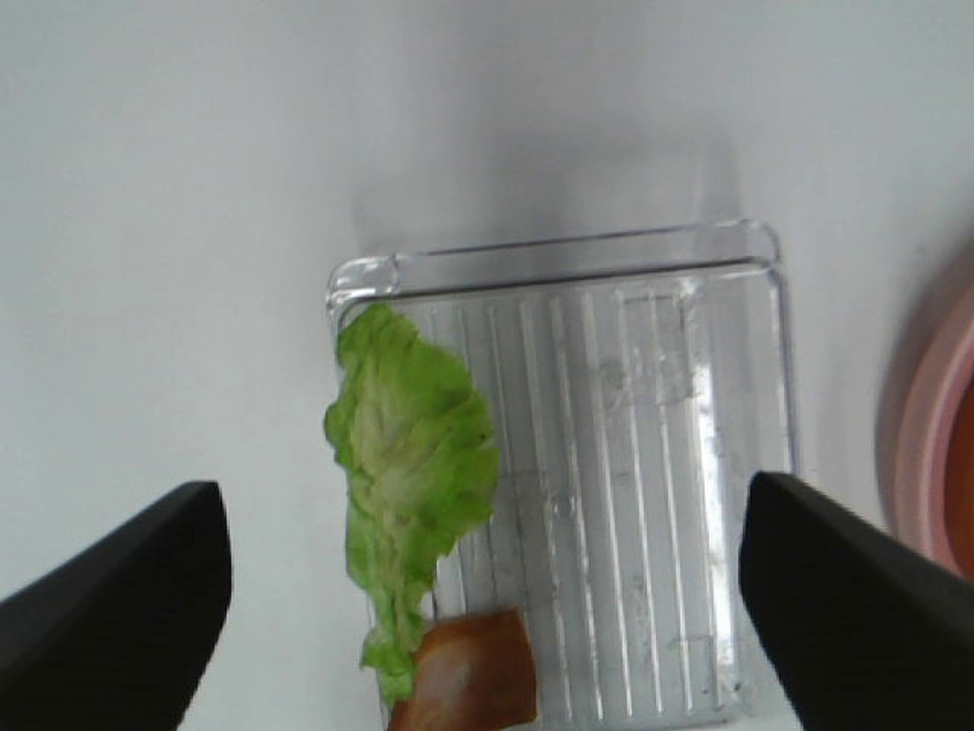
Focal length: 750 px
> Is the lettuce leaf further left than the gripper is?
Yes
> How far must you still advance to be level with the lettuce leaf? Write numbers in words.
Twelve centimetres
